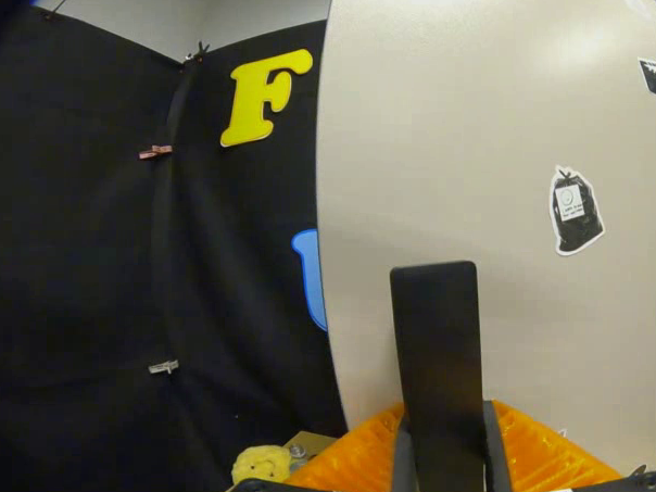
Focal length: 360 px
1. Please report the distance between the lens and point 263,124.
0.890 m
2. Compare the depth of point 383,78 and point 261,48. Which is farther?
point 261,48
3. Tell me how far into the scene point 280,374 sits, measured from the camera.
0.838 m
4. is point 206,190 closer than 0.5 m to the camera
no
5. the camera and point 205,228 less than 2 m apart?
yes
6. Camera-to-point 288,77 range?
0.881 m
